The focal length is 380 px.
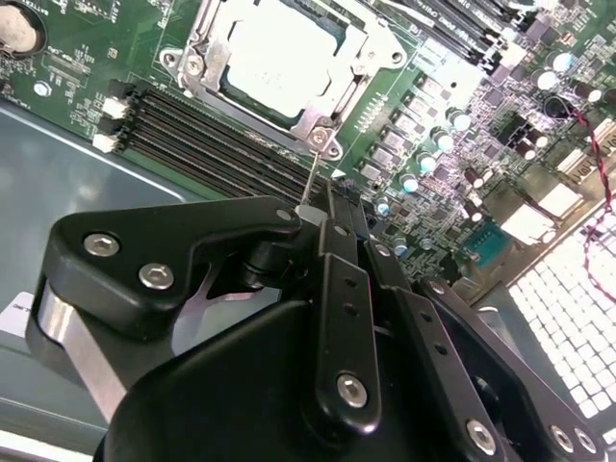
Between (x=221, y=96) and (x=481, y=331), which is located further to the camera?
(x=221, y=96)

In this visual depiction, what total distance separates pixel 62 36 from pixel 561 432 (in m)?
0.240

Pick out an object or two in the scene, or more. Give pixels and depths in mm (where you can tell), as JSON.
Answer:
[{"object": "closed cpu cover", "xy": [322, 124], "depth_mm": 197}, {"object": "thin locking lever", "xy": [313, 173]}]

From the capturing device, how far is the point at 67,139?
20.3 cm

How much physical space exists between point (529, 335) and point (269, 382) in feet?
0.549

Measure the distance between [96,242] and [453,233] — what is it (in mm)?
207

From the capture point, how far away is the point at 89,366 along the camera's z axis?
0.224 ft

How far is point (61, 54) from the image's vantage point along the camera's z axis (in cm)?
18.4

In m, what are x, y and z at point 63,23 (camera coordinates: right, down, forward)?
(-0.115, -0.097, 0.177)

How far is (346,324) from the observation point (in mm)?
78

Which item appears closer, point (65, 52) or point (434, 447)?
point (434, 447)

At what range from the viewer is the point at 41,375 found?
11.4 cm

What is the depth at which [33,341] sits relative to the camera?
79mm

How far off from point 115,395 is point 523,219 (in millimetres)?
196

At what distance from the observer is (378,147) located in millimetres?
199

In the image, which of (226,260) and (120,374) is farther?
(226,260)

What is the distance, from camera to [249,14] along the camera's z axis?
16.6 cm

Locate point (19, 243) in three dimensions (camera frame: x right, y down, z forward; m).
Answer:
(-0.110, 0.006, 0.144)
